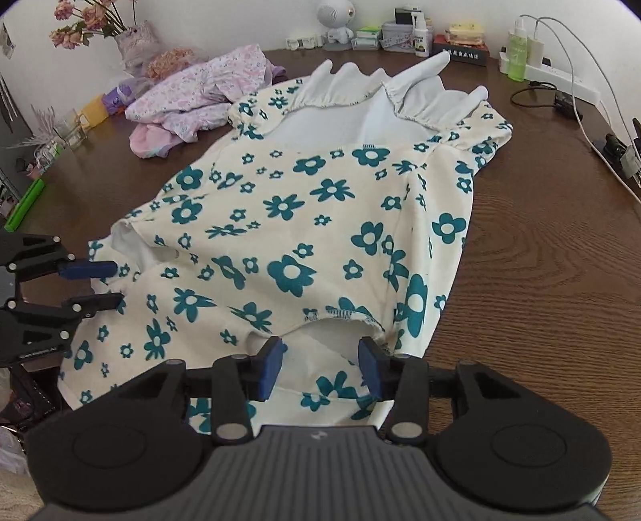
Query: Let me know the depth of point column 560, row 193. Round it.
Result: Around 0.22 m.
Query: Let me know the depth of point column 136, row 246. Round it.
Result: Around 0.24 m.
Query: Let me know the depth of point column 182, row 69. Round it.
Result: Around 0.59 m.
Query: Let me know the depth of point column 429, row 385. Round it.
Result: Around 0.08 m.
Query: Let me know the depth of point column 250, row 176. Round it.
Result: Around 0.28 m.
